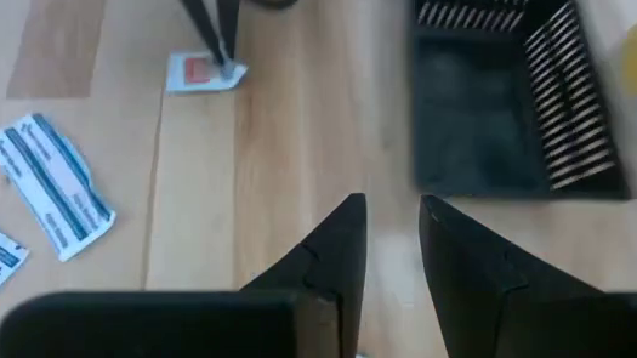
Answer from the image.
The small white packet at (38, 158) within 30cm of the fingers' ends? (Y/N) Y
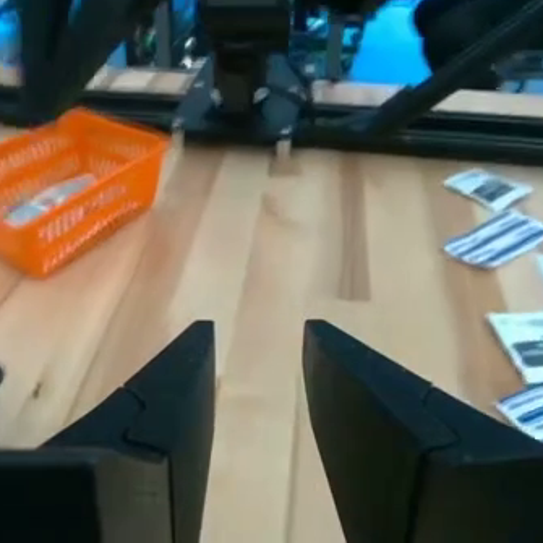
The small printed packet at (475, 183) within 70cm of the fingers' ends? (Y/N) Y
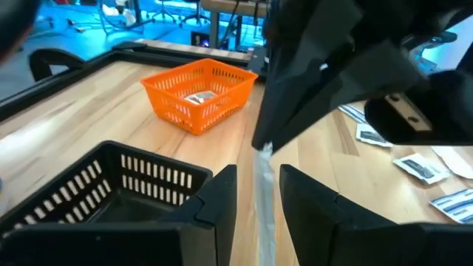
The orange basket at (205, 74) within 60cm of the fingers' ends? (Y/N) Y
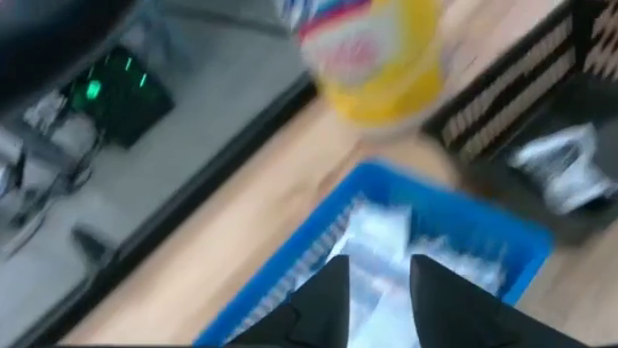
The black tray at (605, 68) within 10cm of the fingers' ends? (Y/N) N
